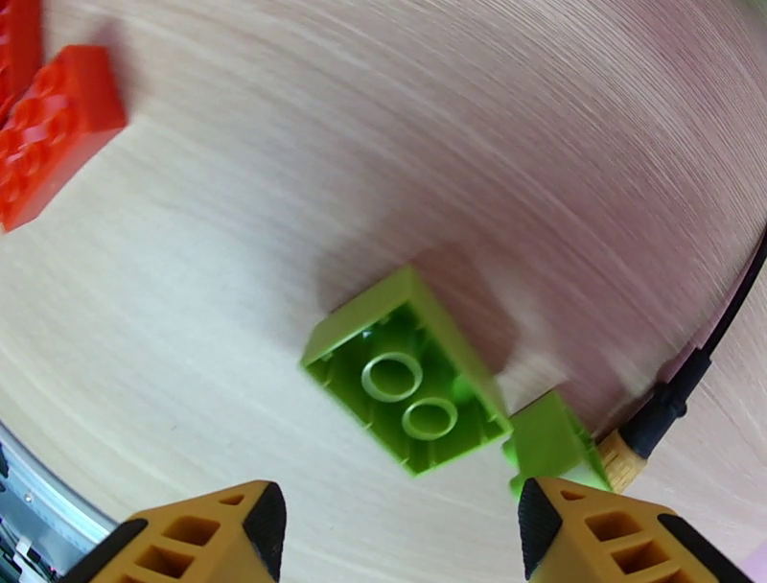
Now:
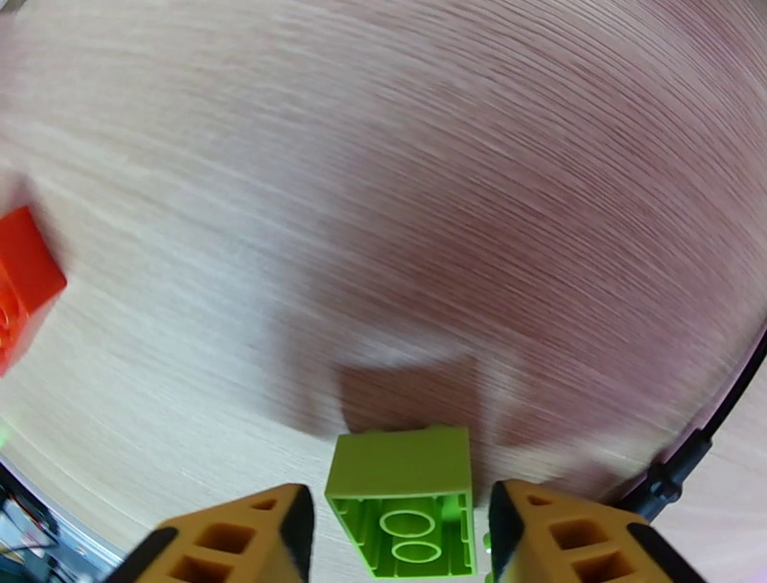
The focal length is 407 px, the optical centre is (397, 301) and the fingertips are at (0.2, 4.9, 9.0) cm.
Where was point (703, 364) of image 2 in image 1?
[702, 281]
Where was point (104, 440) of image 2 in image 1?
[102, 324]
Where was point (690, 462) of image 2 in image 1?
[694, 376]
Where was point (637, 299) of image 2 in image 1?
[653, 200]
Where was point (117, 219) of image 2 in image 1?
[223, 57]
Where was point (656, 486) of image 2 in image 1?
[664, 396]
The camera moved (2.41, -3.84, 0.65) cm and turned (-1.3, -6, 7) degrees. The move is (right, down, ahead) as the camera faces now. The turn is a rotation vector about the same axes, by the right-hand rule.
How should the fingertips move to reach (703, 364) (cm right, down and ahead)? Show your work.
Match in image 1: (702, 281)
Lens distortion: too large to triangulate
Estimated depth ~ 8.3 cm
Right of the camera ~ 8.3 cm
Down from the camera ~ 1.7 cm
Offset = (right, down, depth) - fingertips = (8.3, 1.7, 8.3) - (0.2, 4.9, 9.0) = (8.1, -3.2, -0.7) cm
Would the fingertips close on that exact spot? no
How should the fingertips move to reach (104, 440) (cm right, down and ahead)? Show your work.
Match in image 1: (102, 324)
Lens distortion: too large to triangulate
Estimated depth ~ 12.2 cm
Right of the camera ~ -11.9 cm
Down from the camera ~ 5.6 cm
Offset = (right, down, depth) - fingertips = (-11.9, 5.6, 12.2) - (0.2, 4.9, 9.0) = (-12.1, 0.7, 3.2) cm
Would the fingertips close on that exact spot? no
